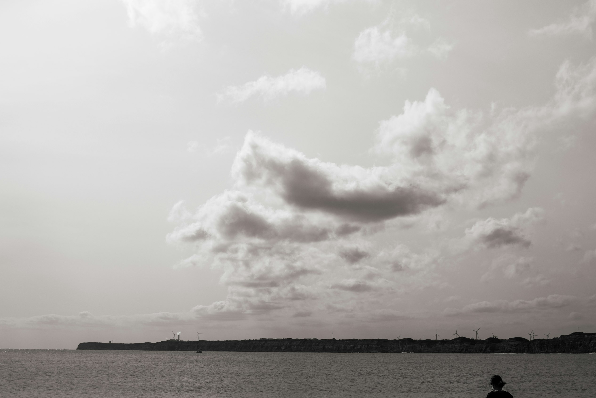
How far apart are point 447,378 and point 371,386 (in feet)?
63.8

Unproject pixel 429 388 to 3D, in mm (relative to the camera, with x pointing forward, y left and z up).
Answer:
(47944, -11883, -17339)

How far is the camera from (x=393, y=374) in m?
72.8

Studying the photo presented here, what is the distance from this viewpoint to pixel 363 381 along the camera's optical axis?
2229 inches

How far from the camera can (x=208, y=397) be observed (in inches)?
1552

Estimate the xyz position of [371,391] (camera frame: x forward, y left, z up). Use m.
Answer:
(44.31, -6.14, -16.15)

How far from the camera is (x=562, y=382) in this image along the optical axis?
55984 mm

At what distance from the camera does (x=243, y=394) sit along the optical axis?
137 ft

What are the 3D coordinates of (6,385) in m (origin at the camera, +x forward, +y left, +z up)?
(50.21, 26.89, -17.38)

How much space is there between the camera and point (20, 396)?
38.9 m

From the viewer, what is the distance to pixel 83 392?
4294cm

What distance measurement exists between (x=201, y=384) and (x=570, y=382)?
39.6m

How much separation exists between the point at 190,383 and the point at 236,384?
505cm

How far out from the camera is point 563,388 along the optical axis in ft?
158

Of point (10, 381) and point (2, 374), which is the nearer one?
point (10, 381)

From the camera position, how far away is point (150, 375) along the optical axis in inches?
2671

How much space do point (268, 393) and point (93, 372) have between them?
1720 inches

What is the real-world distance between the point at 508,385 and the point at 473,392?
11.6 meters

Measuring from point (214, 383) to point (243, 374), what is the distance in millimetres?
17802
